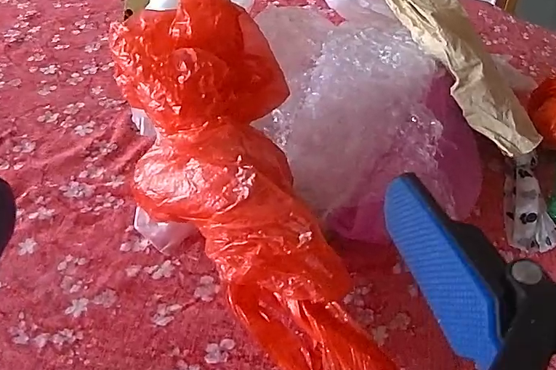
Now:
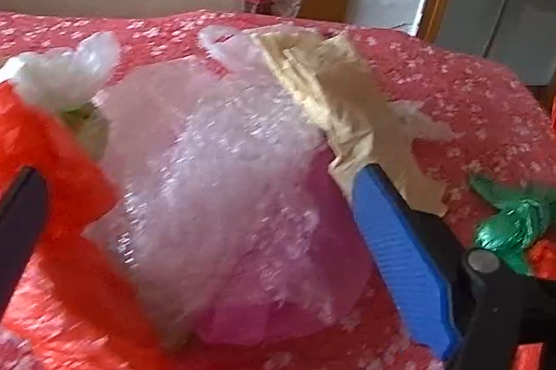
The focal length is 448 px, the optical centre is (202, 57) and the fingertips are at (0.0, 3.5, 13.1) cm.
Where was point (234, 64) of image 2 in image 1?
[352, 10]
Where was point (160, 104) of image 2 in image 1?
[295, 35]
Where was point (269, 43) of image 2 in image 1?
out of view
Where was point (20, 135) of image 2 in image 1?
[220, 22]
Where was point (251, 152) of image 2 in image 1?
[381, 73]
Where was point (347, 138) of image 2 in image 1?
[462, 66]
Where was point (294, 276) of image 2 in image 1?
[425, 175]
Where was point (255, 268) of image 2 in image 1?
[392, 168]
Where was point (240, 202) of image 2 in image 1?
[376, 111]
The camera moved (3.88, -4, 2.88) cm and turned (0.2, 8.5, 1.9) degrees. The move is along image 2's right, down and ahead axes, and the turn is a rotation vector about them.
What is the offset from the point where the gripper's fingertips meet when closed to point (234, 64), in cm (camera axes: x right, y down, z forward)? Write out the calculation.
Same point in image 1: (352, 10)
Lens distortion: small
Without the rotation = (352, 10) rotated by (-0.2, -8.5, -1.9) degrees = (280, 10)
Disparity in y = 10 - 64 = -54 px
Pixels from centre = 10 - 57 = -47 px
Depth = (focal length * move down - pixels from centre * move ahead) / disparity = (448 * (-4) - (-47) * 2.88) / (-54) = (-1792 - (-135.36)) / (-54) = -1656.64 / (-54) = 30.7 cm
Right of the camera = (x - centre x) * depth / focal length = (234 - 202) * 30.7 / 448 = 2.2 cm
Down from the camera = (y - centre y) * depth / focal length = (64 - 57) * 30.7 / 448 = 0.5 cm
From the fingertips = (right, down, depth) - fingertips = (2.2, 0.5, 30.7) - (0.0, 3.5, 13.1) = (2.2, -3.0, 17.6) cm
Between the fingers? no
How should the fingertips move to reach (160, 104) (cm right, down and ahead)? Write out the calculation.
Same point in image 1: (295, 35)
Lens distortion: small
Without the rotation = (295, 35) rotated by (-0.2, -8.5, -1.9) degrees = (227, 35)
Disparity in y = 35 - 104 = -69 px
Pixels from centre = 35 - 57 = -22 px
Depth = (focal length * move down - pixels from centre * move ahead) / disparity = (448 * (-4) - (-22) * 2.88) / (-69) = (-1792 - (-63.36)) / (-69) = -1728.64 / (-69) = 25.1 cm
Right of the camera = (x - centre x) * depth / focal length = (160 - 202) * 25.1 / 448 = -2.4 cm
Down from the camera = (y - centre y) * depth / focal length = (104 - 57) * 25.1 / 448 = 2.6 cm
From the fingertips = (right, down, depth) - fingertips = (-2.4, 2.6, 25.1) - (0.0, 3.5, 13.1) = (-2.4, -0.9, 12.0) cm
Between the fingers? no
